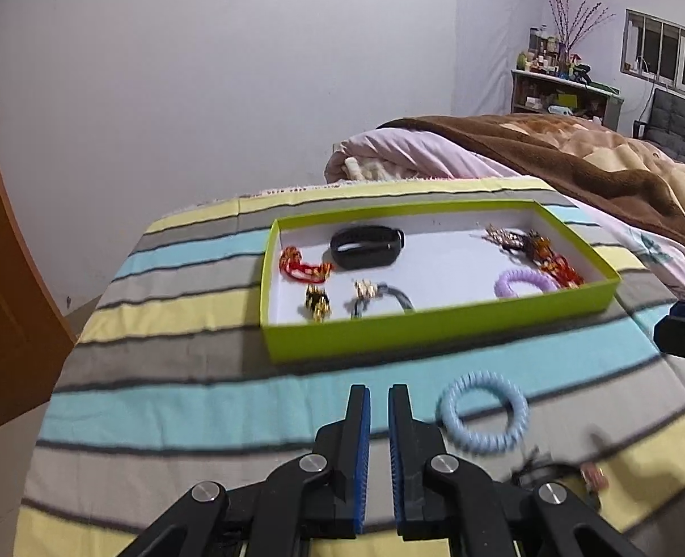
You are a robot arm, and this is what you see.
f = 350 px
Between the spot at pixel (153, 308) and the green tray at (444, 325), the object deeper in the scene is the spot at pixel (153, 308).
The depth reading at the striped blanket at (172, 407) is 19.8 cm.
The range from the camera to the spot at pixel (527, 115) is 96.9 cm.
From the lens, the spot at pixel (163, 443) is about 17.6 cm away.
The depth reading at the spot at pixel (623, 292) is 24.5 cm.
